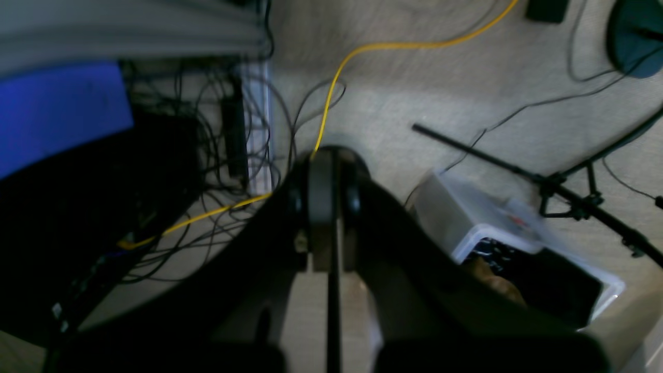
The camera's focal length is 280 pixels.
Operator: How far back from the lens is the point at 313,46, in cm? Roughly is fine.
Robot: 64 centimetres
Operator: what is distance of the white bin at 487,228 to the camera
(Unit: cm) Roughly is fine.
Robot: 53 centimetres
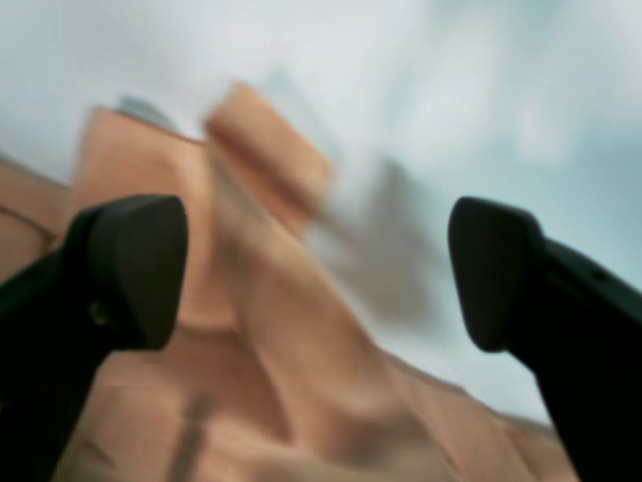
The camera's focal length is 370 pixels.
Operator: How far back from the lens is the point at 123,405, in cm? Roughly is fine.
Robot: 18 centimetres
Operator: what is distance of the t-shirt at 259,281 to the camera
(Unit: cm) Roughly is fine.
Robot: 16 centimetres
